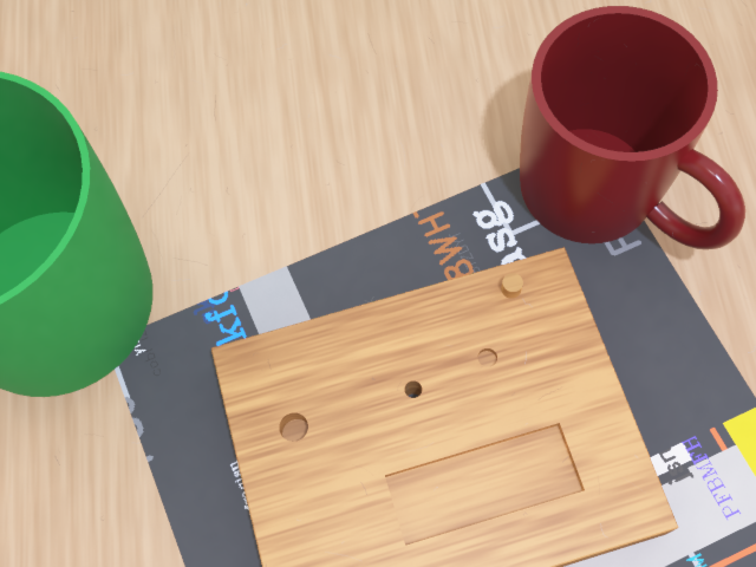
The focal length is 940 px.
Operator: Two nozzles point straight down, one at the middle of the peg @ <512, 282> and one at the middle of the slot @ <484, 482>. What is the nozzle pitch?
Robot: 9 centimeters
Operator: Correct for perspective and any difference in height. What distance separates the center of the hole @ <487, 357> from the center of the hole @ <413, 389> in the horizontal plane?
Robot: 3 centimeters
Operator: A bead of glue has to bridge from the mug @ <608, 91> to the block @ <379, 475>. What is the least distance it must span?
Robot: 1 centimeter
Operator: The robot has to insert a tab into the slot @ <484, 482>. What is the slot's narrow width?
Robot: 3 centimeters
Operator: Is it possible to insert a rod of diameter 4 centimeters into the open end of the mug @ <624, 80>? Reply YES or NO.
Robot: YES
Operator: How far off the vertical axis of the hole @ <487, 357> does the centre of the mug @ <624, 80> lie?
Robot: 11 centimeters
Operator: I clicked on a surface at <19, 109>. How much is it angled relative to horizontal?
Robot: 90°
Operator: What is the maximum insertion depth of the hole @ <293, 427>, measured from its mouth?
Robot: 1 centimeter
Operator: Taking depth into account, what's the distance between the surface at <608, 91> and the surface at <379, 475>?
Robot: 20 centimeters
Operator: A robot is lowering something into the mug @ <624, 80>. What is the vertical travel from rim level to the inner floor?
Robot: 8 centimeters
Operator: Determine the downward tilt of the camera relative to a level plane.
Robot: 68°
